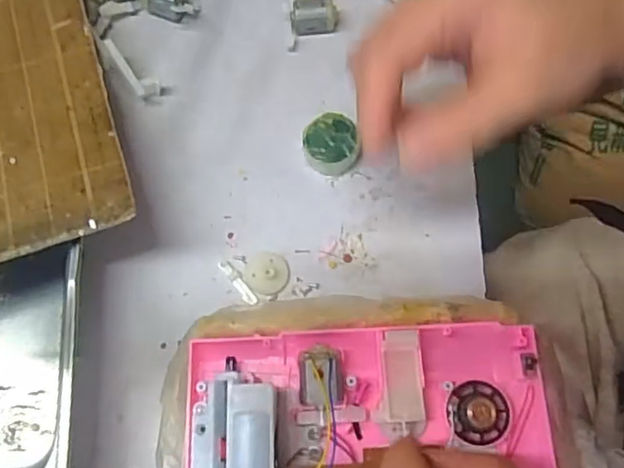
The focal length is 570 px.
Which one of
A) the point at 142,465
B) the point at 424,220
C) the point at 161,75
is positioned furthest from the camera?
the point at 161,75

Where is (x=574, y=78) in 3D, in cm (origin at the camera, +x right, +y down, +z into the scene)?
(10.4, -6.2, 22.7)

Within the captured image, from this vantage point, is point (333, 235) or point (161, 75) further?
point (161, 75)

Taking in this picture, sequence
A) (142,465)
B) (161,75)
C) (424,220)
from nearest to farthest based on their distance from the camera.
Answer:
(142,465)
(424,220)
(161,75)

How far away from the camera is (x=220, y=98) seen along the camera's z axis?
36.0 cm

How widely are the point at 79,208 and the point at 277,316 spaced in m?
0.11

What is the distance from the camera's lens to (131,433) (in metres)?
0.30

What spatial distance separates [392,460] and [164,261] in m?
0.18

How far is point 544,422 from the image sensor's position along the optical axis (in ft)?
0.85

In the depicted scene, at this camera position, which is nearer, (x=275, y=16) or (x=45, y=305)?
(x=45, y=305)

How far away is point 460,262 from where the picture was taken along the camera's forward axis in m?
0.33

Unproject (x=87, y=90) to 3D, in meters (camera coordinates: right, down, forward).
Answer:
(-0.123, -0.079, 0.314)

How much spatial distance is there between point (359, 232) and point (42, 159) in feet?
0.57

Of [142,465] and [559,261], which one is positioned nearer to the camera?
[142,465]

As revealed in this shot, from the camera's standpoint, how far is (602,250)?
15.84 inches

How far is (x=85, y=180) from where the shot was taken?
28.5 centimetres

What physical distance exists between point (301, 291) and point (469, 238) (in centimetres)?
10.0

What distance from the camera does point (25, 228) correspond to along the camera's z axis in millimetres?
273

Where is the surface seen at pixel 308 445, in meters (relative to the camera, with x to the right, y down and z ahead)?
(-0.002, 0.097, 0.263)

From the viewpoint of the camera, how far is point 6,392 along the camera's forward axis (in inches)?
11.66

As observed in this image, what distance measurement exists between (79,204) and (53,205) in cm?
1.3

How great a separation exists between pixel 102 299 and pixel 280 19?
0.21m

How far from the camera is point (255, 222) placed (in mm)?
333
